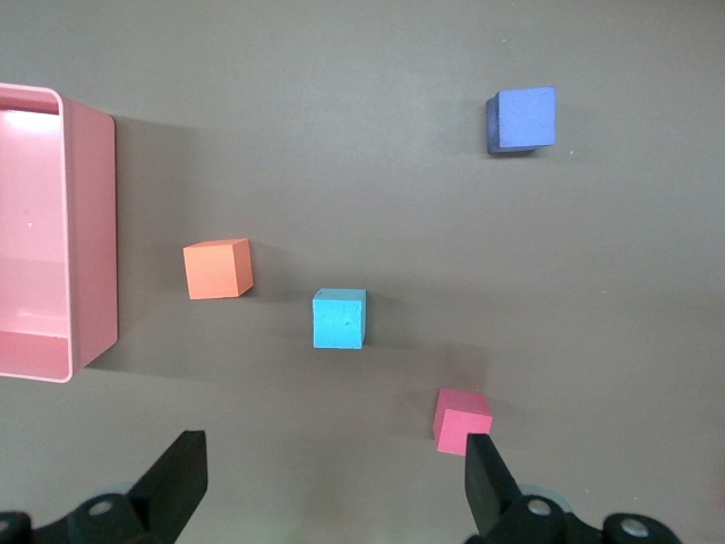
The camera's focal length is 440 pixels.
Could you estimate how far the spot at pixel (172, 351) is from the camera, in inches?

23.7 inches

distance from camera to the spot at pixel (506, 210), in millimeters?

541 millimeters

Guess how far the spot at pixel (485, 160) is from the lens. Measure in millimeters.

531 millimeters

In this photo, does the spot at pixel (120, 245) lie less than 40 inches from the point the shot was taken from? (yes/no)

yes

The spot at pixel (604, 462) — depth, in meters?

0.602 meters

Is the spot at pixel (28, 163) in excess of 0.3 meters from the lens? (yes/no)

yes

